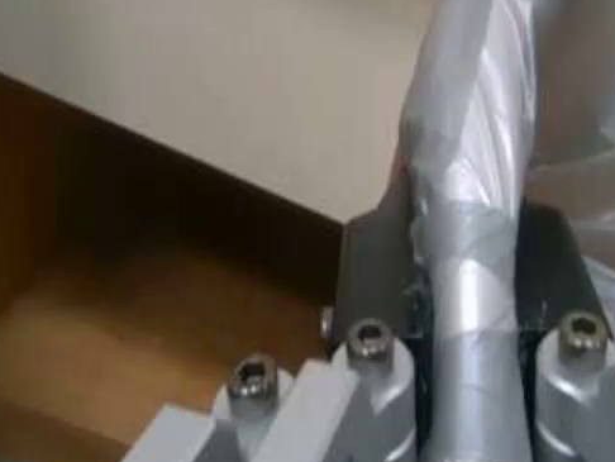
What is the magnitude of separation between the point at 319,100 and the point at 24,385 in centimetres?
32.3

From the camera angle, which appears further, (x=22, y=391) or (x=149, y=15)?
(x=22, y=391)

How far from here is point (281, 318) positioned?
662 millimetres

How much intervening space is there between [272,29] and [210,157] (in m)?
0.078

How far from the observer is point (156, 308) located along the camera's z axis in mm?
627

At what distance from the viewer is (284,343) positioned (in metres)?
0.639

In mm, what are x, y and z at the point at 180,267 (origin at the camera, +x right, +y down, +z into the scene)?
(-128, 27, 668)

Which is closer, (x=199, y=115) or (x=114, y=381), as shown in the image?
(x=199, y=115)

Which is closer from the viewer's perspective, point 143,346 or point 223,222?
point 143,346

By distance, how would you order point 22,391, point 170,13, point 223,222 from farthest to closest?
1. point 223,222
2. point 22,391
3. point 170,13

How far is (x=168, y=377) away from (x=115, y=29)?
0.900 ft

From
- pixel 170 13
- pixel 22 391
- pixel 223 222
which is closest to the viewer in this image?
pixel 170 13

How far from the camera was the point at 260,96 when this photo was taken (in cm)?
38.1

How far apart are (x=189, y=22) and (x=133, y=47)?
3.8 centimetres

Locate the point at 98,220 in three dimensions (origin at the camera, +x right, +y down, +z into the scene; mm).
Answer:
(-213, -10, 678)

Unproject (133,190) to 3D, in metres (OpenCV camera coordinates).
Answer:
(-0.190, -0.035, 0.720)

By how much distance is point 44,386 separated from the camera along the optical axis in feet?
1.793

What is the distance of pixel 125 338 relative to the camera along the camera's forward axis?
597 millimetres

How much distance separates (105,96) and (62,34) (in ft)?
0.119

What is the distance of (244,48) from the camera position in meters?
0.370

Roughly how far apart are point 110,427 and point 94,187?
0.224 metres

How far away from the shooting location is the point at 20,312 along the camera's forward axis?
23.03 inches

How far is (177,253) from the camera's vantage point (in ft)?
2.232
